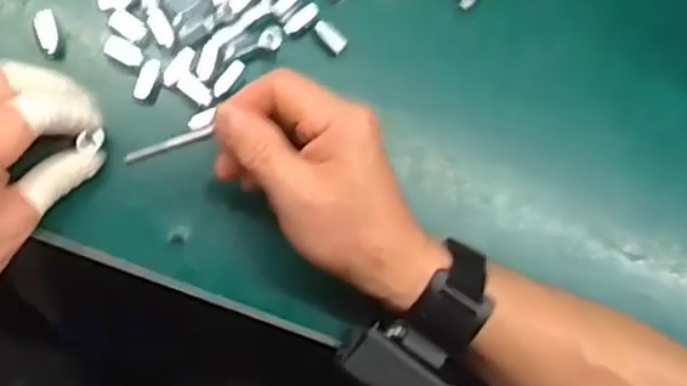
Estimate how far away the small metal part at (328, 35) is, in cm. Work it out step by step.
Edge pixels: (316, 22), (343, 50)
Physical span: about 2.3 cm
Span in pixels = sqrt((343 - 316)^2 + (50 - 22)^2) = 39 px
Focal length: about 730 px
Distance = focal length * physical span / span in pixels = 730 * 2.3 / 39 = 43.1 cm
